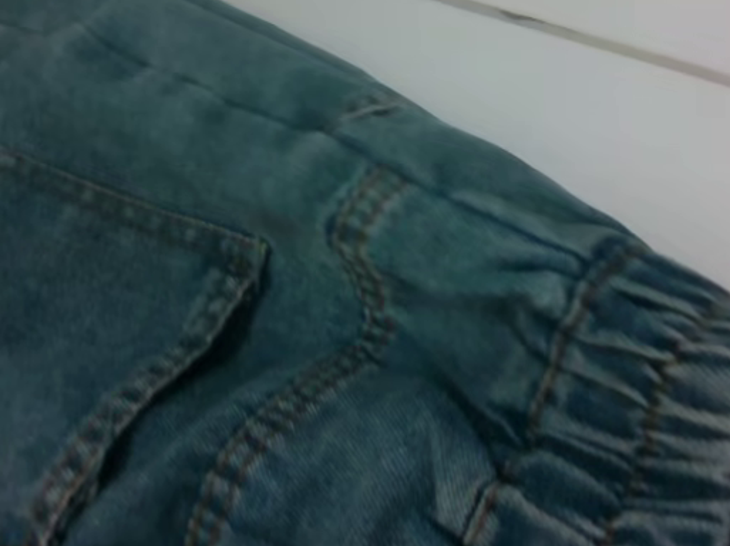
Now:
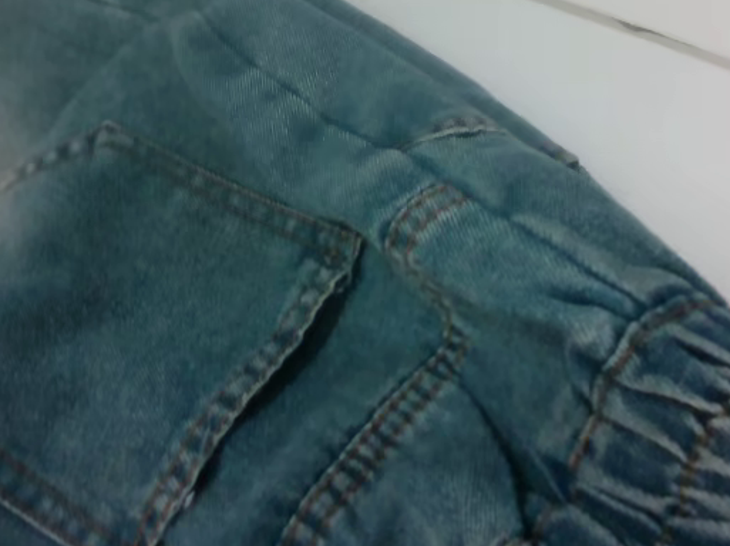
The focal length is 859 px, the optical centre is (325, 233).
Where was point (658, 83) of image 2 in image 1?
[540, 69]
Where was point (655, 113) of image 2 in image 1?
[539, 99]
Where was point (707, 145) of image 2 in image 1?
[592, 128]
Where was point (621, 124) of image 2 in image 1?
[506, 113]
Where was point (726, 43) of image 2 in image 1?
[605, 25]
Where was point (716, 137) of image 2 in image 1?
[599, 119]
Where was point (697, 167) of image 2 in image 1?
[583, 150]
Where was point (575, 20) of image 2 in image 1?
[457, 12]
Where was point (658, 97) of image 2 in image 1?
[541, 83]
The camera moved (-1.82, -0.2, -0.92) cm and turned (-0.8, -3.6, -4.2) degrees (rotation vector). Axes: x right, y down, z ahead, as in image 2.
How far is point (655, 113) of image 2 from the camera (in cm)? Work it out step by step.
Match in image 1: (539, 99)
Lens distortion: small
With the camera's turn undone = (539, 99) rotated by (0.8, 3.6, 4.2) degrees = (608, 103)
Shift in x = 608 - 655 = -47 px
Pixels from centre = 608 - 325 = 283 px
Depth = (focal length * move right - pixels from centre * move ahead) / shift = (859 * (-1.82) - 283 * (-0.92)) / (-47) = (-1563.38 - (-260.36)) / (-47) = -1303.02 / (-47) = 27.7 cm
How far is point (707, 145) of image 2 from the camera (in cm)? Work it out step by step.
Match in image 1: (592, 128)
Lens distortion: small
With the camera's turn undone = (592, 128) rotated by (0.8, 3.6, 4.2) degrees = (661, 136)
Shift in x = 661 - 707 = -46 px
Pixels from centre = 661 - 325 = 336 px
Depth = (focal length * move right - pixels from centre * move ahead) / shift = (859 * (-1.82) - 336 * (-0.92)) / (-46) = (-1563.38 - (-309.12)) / (-46) = -1254.26 / (-46) = 27.3 cm
